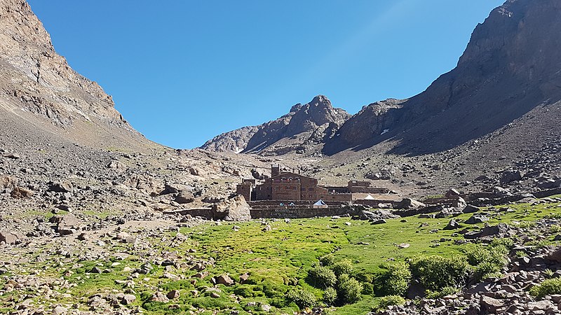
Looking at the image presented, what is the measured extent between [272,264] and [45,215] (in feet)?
76.5

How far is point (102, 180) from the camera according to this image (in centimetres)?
6075

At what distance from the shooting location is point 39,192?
4353cm

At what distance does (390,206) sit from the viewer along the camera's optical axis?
184 feet

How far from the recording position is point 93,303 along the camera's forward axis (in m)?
17.1

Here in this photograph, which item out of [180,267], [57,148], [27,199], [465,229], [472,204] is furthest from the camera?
[57,148]

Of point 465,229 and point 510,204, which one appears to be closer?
point 465,229

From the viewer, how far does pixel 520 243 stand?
22547 mm

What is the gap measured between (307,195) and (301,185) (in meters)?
2.01

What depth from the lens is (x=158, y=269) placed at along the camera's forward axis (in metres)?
23.0

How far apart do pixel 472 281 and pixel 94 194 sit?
44320 millimetres

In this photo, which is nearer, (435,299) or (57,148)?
(435,299)

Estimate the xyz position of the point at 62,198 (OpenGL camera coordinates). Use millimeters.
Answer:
(-24197, -4559, -43500)

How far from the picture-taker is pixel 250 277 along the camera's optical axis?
71.8ft

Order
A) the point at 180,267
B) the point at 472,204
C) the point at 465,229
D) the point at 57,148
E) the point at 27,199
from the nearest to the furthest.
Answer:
1. the point at 180,267
2. the point at 465,229
3. the point at 27,199
4. the point at 472,204
5. the point at 57,148

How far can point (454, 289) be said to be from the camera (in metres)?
17.5

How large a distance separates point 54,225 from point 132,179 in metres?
33.0

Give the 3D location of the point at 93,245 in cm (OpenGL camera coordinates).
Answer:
(-1325, -624, -2775)

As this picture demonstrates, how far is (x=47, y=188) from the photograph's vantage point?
1815 inches

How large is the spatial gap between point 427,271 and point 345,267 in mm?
5162

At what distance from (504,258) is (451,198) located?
39.4 m

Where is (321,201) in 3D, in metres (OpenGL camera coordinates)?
(6.01, -6.52, -57.31)

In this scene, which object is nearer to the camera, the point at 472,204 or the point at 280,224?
the point at 280,224
